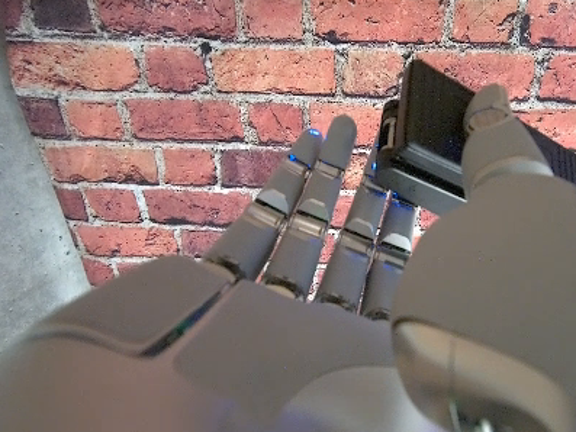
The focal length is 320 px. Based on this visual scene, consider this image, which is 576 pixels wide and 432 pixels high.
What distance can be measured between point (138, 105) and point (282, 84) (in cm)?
23.4

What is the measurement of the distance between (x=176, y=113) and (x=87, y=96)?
137 millimetres

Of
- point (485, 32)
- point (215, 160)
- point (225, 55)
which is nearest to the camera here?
point (485, 32)

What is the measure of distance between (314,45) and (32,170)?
50.7cm

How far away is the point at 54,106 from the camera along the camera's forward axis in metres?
0.617

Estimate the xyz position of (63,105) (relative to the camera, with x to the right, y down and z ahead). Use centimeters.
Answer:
(-34.2, -16.1, 61.4)

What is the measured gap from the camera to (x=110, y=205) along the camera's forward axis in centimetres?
67.3

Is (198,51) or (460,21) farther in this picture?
(198,51)

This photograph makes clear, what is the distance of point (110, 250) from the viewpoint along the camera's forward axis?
715 mm

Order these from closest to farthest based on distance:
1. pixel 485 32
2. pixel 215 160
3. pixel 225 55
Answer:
pixel 485 32 → pixel 225 55 → pixel 215 160

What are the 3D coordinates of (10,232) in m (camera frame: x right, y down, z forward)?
(-0.429, 0.027, 0.636)

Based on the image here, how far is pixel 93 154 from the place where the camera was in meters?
0.639

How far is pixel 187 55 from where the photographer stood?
0.538 meters

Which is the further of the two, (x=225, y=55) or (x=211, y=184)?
(x=211, y=184)

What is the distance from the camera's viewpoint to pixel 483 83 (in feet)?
1.407

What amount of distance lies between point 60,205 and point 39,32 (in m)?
0.263

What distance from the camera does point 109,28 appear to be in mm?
548

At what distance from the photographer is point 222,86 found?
540 mm

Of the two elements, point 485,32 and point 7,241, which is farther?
point 7,241

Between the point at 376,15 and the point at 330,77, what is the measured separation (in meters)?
0.101

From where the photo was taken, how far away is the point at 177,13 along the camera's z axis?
0.519m

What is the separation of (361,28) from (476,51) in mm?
168

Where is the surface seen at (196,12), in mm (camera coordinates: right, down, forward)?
(-122, -269, 513)
